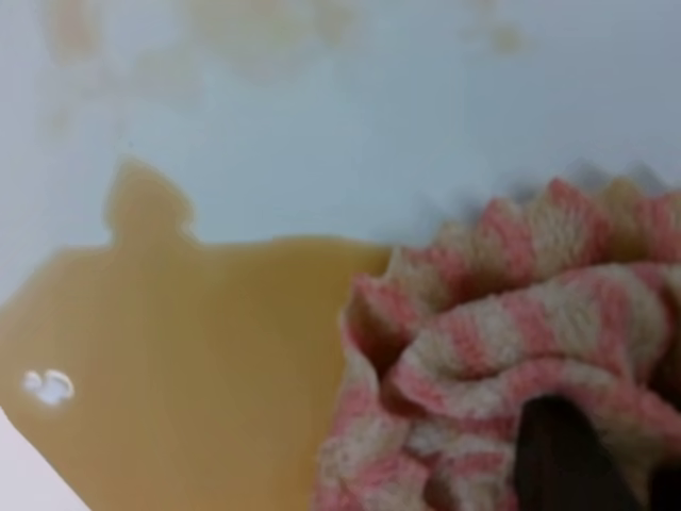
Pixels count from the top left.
Input: Estimate the camera's range to the spot at (x=430, y=143). (in mm)
Output: 141 mm from the camera.
Input: Range to the spot at (x=410, y=102)? (in mm)
Output: I'd say 140 mm.
Input: Estimate the camera's range to the spot at (x=519, y=190). (in mm)
Output: Depth: 139 mm.
Input: Straight-line distance, the spot at (x=613, y=166) to the spot at (x=519, y=190)? (in mm)
Output: My estimate is 19 mm.
Input: Depth of the spot at (x=395, y=217) from the viewer? (in mm)
Output: 143 mm.
Input: Depth estimate for the spot at (x=613, y=166), please. (in mm)
Output: Estimated at 136 mm.
